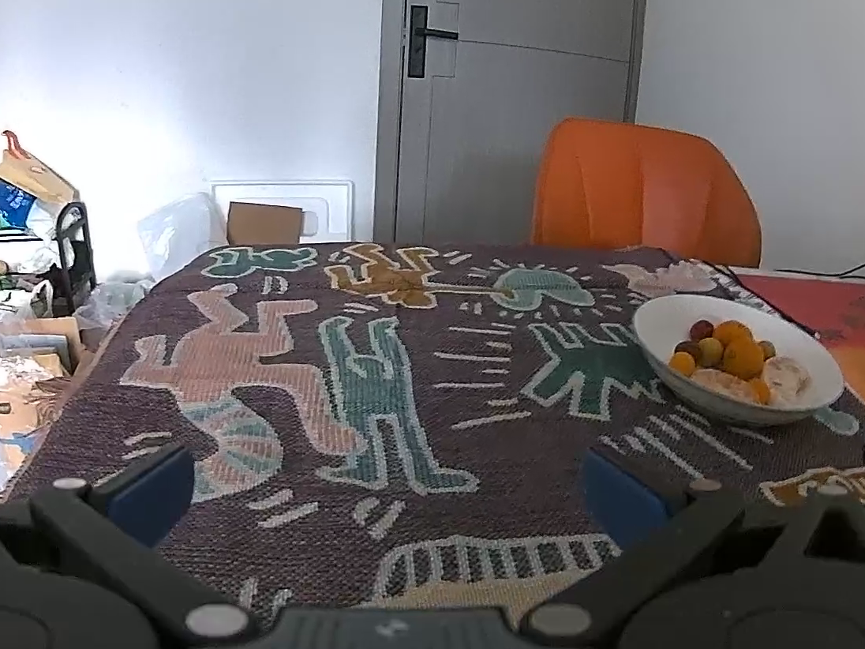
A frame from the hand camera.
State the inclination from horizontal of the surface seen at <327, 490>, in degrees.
0
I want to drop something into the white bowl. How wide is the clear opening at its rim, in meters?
0.18
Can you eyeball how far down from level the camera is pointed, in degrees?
26
